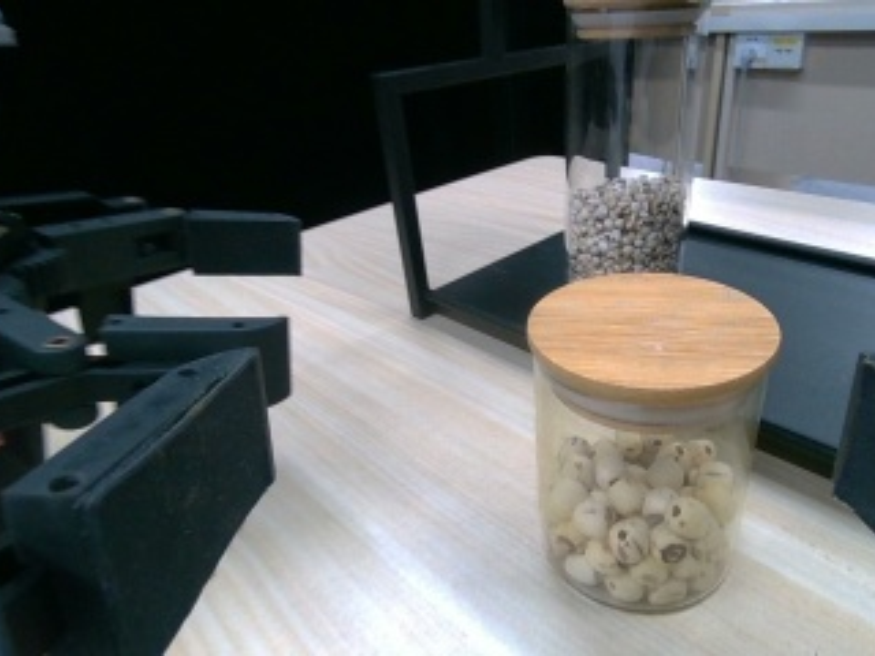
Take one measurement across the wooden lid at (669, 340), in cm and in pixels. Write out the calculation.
Physical size ≈ 7.3 cm
Endpoints: (529, 340), (780, 340)
Apparent size = 780 − 529 = 251 px
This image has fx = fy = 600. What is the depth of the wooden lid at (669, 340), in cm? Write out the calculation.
Depth = focal length × physical size ÷ apparent size = 600 × 7.3 ÷ 251 = 17.5 cm
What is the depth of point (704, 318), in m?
0.186
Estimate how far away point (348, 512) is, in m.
0.226
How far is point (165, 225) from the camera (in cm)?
24.1
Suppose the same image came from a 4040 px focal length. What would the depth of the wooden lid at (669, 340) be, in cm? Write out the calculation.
Depth = focal length × physical size ÷ apparent size = 4040 × 7.3 ÷ 251 = 117.5 cm
